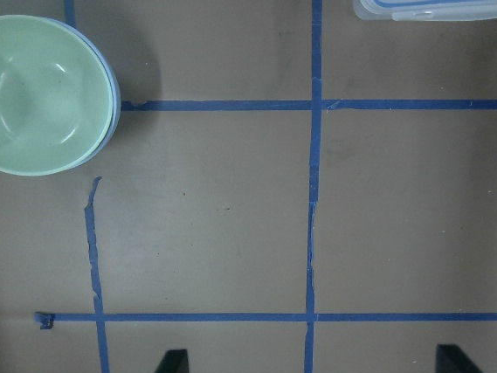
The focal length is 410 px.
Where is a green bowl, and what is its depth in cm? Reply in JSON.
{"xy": [47, 95], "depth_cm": 40.6}
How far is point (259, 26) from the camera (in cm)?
40.5
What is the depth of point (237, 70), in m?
0.41
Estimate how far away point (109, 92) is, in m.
0.36
